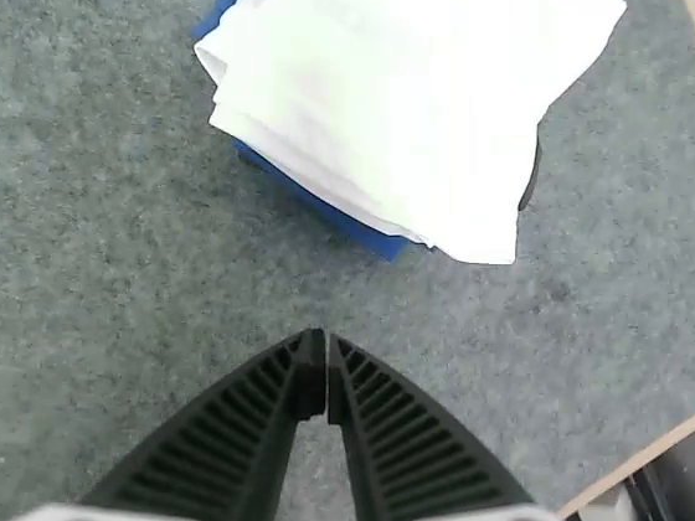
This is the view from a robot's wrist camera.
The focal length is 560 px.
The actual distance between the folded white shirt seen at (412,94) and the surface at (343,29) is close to 4 cm.
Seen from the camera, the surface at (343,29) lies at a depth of 22 cm.
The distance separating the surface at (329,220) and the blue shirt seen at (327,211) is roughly 2 cm.
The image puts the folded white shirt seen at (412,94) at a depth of 23 cm.
